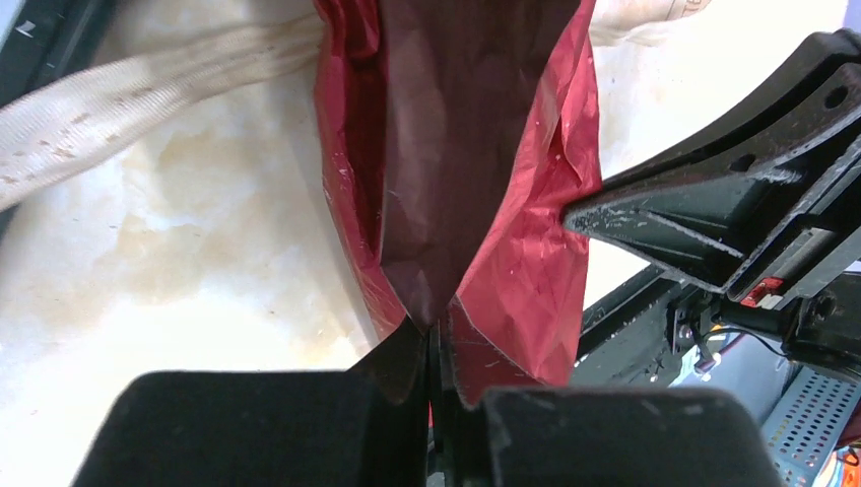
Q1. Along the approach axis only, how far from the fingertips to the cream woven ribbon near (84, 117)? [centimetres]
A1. ~1.7cm

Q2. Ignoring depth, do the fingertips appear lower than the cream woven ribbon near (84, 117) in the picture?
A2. yes

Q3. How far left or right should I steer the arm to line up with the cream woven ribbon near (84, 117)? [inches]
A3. 3.6in left

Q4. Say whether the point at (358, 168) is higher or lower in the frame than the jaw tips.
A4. higher

